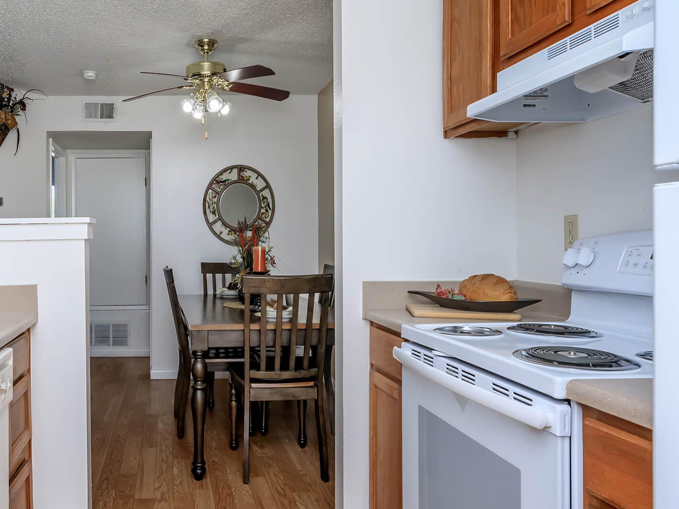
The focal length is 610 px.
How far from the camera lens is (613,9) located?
1.57 metres

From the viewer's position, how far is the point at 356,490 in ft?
7.44

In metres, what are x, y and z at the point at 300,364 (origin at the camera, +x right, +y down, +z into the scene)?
(-0.23, 0.62, 3.41)

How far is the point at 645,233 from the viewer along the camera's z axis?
1722mm

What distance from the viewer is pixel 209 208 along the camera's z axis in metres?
5.20

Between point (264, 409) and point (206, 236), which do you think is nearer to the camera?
point (264, 409)

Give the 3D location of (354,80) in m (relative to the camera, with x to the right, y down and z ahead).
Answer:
(0.05, -0.65, 2.32)

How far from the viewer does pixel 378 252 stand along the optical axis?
234 centimetres

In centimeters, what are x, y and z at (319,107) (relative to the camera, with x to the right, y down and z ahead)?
(-19, -128, 537)

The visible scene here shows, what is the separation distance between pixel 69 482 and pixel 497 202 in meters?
1.91

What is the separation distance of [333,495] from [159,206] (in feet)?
10.5

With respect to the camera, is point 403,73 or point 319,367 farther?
point 319,367

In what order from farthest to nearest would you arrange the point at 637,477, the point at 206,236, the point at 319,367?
the point at 206,236
the point at 319,367
the point at 637,477

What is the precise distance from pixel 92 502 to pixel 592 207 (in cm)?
213

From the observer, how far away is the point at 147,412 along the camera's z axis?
4.04 m

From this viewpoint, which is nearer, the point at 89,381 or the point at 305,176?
the point at 89,381

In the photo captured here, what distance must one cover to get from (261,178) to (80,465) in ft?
11.6

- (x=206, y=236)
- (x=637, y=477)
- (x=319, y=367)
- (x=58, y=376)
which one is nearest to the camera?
(x=637, y=477)

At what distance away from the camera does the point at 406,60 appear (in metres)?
2.37

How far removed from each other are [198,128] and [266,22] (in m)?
1.76

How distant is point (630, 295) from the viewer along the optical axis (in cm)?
174

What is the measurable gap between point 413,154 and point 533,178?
441 millimetres

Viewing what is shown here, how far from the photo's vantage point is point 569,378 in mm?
1159
